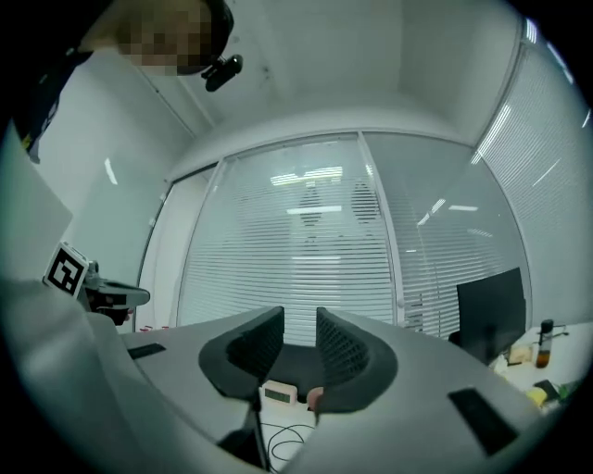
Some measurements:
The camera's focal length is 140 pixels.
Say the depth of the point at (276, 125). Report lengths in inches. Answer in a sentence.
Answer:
Along the camera's viewing axis, the point at (276, 125) is 48.3 inches out.
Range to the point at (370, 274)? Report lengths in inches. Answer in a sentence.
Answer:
The depth of the point at (370, 274) is 23.6 inches.
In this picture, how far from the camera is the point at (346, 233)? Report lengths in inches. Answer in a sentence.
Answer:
The z-distance from the camera to the point at (346, 233) is 27.5 inches.
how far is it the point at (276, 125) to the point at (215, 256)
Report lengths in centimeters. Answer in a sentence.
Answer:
The real-world distance between the point at (276, 125) and the point at (215, 256) is approximately 139.4 centimeters.
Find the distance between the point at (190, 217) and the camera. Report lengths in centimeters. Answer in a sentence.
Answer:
The point at (190, 217) is at a depth of 112.8 centimeters.
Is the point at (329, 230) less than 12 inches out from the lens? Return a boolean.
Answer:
False
